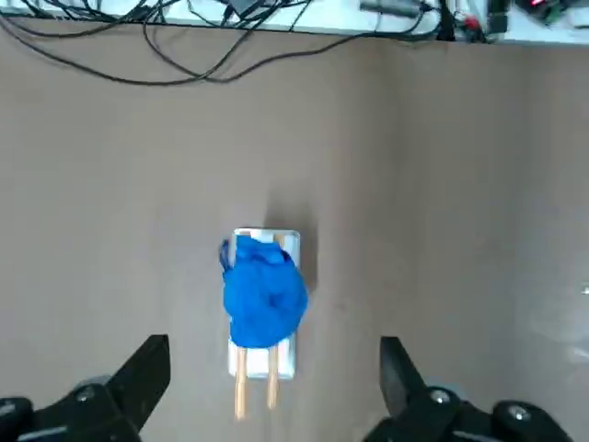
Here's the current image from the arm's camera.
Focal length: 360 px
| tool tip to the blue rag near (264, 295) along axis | 26.6 centimeters |
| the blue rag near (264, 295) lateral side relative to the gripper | left |
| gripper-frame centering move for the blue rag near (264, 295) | 3.4 centimeters left, then 6.6 centimeters down |
